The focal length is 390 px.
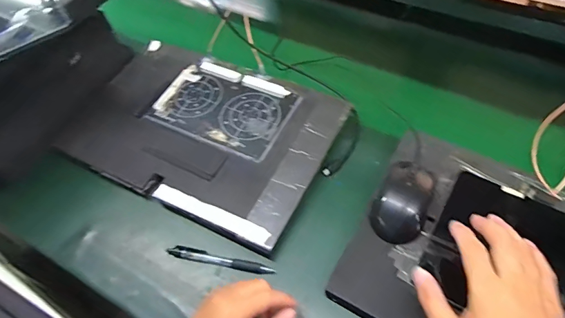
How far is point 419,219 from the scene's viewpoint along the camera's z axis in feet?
1.50

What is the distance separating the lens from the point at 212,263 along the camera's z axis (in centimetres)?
48.3

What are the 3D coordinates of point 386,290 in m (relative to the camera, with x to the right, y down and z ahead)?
(0.116, 0.147, 0.433)

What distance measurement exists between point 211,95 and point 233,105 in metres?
0.05

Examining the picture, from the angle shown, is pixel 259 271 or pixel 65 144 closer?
pixel 259 271

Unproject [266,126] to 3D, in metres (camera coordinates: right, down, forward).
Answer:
(-0.023, -0.048, 0.564)

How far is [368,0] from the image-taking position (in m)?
0.77

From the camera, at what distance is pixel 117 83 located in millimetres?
632

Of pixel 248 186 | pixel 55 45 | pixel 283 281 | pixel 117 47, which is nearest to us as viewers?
pixel 283 281

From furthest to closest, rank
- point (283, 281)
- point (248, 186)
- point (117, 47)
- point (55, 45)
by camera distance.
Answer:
point (117, 47)
point (55, 45)
point (248, 186)
point (283, 281)

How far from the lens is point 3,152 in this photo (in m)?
0.53

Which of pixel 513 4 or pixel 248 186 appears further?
pixel 513 4

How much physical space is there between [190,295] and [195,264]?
0.122 ft

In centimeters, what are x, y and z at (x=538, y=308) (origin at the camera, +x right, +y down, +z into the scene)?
(20.9, 12.2, 31.5)

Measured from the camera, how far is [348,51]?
0.83 meters

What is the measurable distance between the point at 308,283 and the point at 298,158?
0.536ft

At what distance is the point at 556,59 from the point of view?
0.68m

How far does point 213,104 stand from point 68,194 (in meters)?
0.24

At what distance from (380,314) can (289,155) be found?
0.23m

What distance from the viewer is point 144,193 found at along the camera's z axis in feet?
1.73

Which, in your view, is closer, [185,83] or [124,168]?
[124,168]

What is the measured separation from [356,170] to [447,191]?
0.12 meters

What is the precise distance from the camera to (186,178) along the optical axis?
52.9 centimetres
